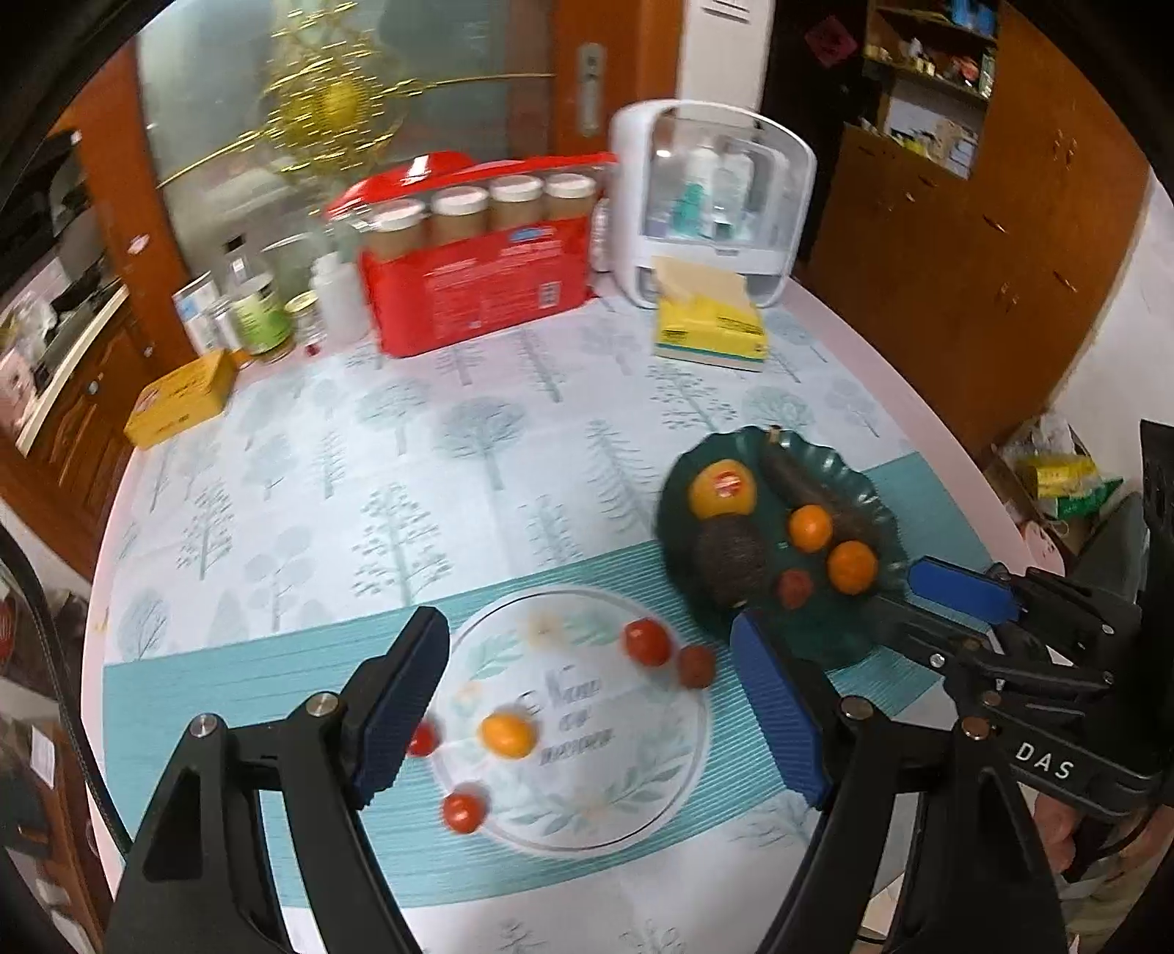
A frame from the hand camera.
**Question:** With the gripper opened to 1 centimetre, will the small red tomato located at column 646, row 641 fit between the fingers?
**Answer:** Nope

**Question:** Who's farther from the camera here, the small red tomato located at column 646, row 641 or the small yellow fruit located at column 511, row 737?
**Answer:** The small red tomato

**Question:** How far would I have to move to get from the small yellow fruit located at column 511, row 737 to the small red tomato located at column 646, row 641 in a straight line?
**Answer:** Approximately 11.1 centimetres

